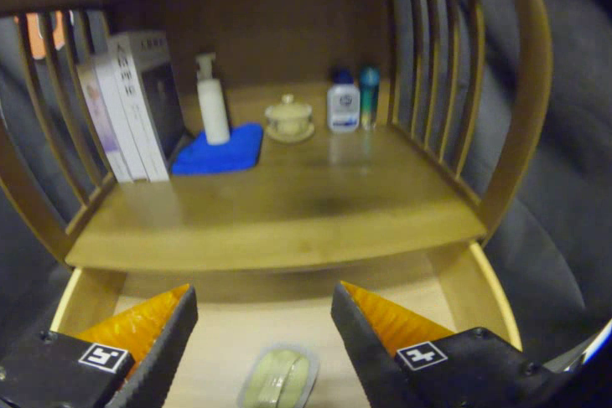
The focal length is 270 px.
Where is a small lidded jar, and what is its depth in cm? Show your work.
Location: (289, 116)
Endpoints: (266, 121), (312, 116)
Size in pixels = √((312 − 266)² + (121 − 116)²) = 46 px
Physical size ≈ 7.8 cm
Depth = focal length × physical size ÷ size in pixels = 270 × 7.8 ÷ 46 = 45.8 cm
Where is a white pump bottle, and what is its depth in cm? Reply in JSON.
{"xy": [213, 100], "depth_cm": 44.1}
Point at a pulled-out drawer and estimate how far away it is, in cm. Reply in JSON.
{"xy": [482, 279], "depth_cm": 20.4}
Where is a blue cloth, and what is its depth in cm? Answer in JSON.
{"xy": [219, 151], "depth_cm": 43.0}
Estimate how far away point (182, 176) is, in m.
0.402
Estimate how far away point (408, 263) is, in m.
0.329
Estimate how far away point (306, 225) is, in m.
0.285
